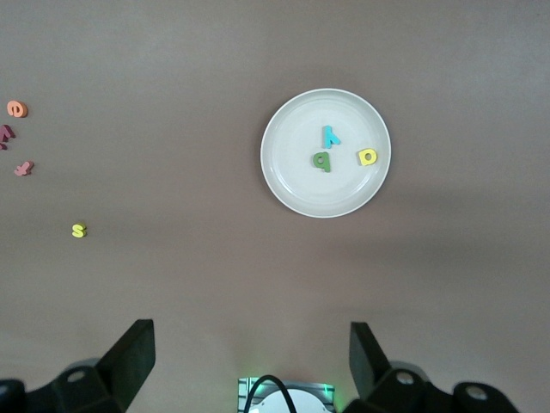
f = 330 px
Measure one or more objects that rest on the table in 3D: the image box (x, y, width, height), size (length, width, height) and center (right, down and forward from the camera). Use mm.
white plate: [260, 89, 131, 129], [194, 194, 18], [79, -79, 524] mm

